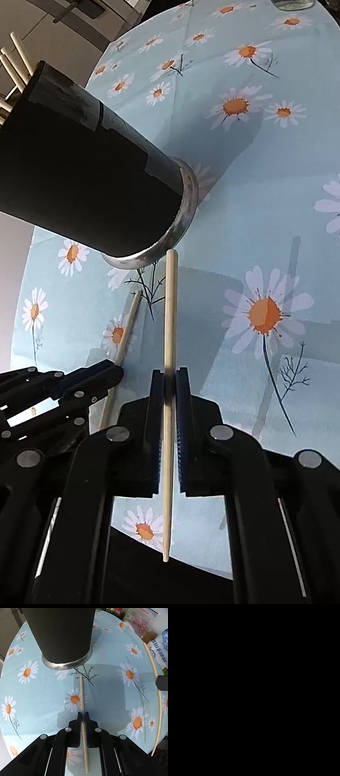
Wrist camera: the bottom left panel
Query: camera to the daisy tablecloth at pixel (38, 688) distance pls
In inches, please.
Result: 5.4 inches
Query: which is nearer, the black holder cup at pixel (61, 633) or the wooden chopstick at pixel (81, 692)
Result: the black holder cup
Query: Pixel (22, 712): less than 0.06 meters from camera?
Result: no
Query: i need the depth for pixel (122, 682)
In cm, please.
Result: 15.0 centimeters
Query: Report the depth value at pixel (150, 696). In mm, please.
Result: 145 millimeters
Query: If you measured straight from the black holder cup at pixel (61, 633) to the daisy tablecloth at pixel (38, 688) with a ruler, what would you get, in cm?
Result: 10.8 centimeters
